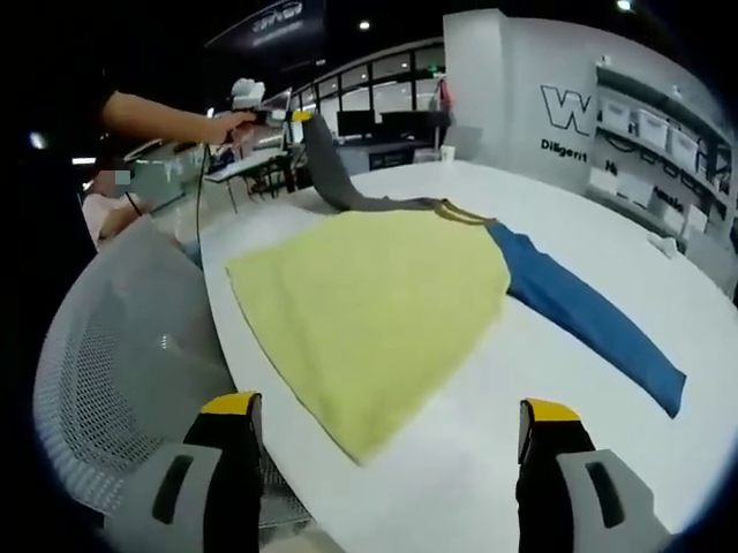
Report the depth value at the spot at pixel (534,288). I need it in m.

The camera sees the spot at pixel (534,288) at a depth of 0.266 metres.

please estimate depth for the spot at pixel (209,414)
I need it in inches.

The camera is separated from the spot at pixel (209,414) by 2.8 inches.

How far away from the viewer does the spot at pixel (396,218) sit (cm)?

The spot at pixel (396,218) is at a depth of 45.0 centimetres.

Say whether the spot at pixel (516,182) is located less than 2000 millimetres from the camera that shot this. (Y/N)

Y

